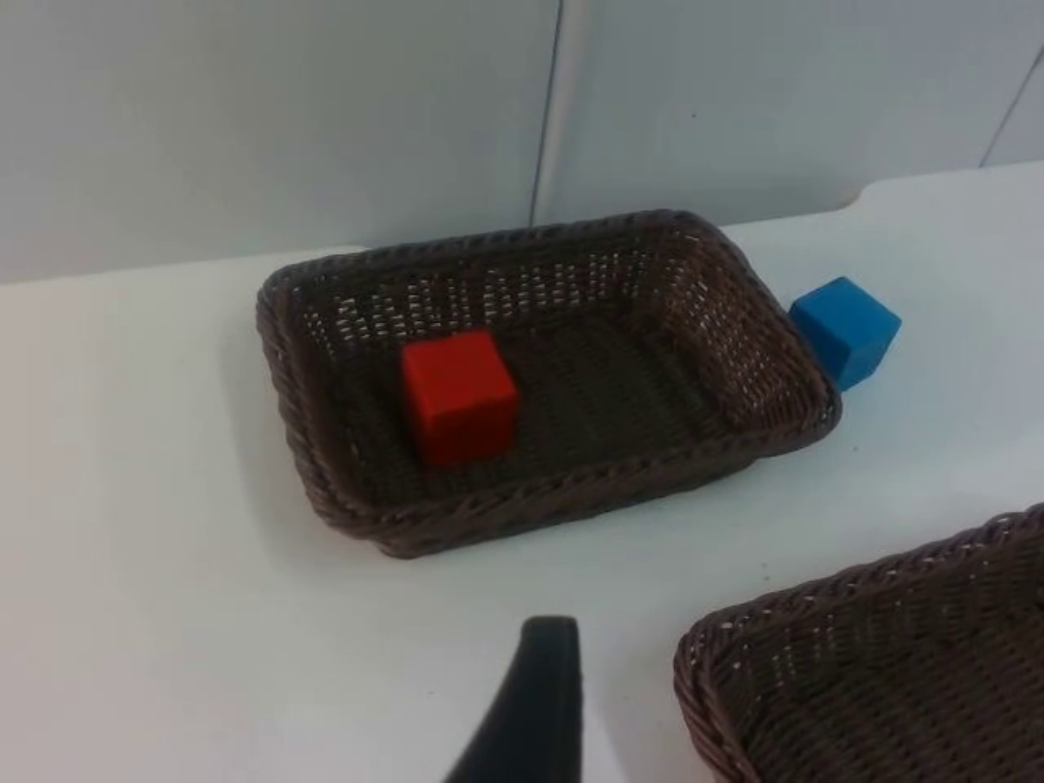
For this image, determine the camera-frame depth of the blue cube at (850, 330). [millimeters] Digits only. 615
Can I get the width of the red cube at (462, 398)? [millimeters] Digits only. 57
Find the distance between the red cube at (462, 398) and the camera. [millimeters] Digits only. 517
